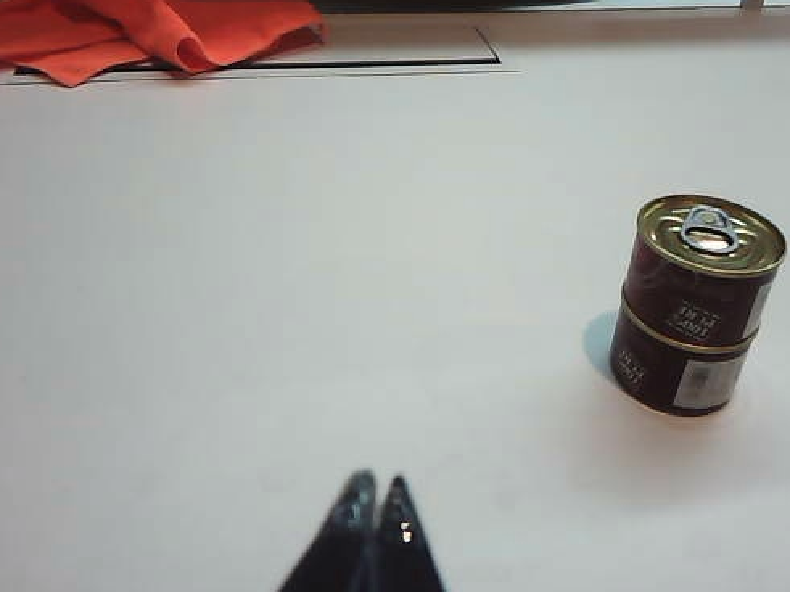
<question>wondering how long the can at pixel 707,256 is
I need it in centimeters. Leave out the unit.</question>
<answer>8.7</answer>
